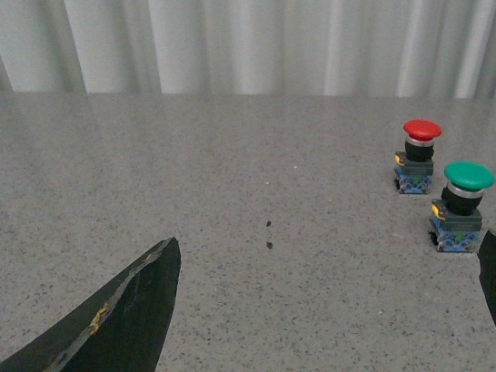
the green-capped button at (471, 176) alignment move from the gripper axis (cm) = 14 to the right; 8 down
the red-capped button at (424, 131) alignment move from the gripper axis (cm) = 13 to the right; 8 down
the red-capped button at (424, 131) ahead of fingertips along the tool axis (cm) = 26
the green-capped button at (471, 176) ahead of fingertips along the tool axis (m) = 0.17
